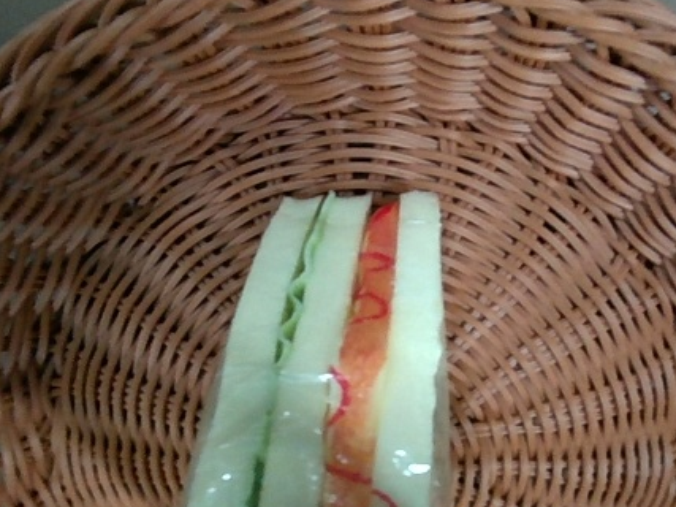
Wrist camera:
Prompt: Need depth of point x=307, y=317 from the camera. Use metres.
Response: Approximately 0.145 m.

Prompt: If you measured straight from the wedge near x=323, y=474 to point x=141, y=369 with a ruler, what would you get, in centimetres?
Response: Around 10.3 cm, point to point.

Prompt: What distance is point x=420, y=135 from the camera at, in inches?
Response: About 7.3 in from the camera.

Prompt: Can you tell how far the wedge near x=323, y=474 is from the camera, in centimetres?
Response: About 12.1 cm.

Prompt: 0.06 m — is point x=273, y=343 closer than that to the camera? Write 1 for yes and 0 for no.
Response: 0

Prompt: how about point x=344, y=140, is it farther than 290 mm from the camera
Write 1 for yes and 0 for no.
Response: 0

